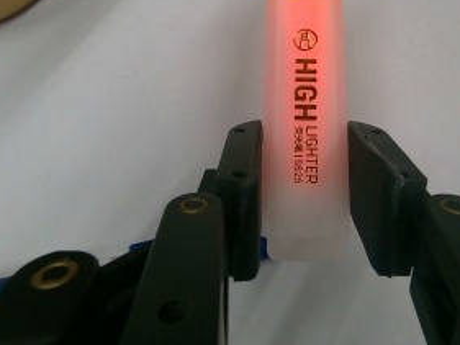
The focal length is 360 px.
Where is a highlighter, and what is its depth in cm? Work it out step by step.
Location: (305, 206)
Edges: (264, 106), (344, 106)
Apparent size = 344 - 264 = 80 px
Physical size ~ 2.1 cm
Depth = focal length * physical size / apparent size = 360 * 2.1 / 80 = 9.4 cm
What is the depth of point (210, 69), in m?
0.159
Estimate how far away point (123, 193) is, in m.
0.138
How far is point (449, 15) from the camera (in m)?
0.179
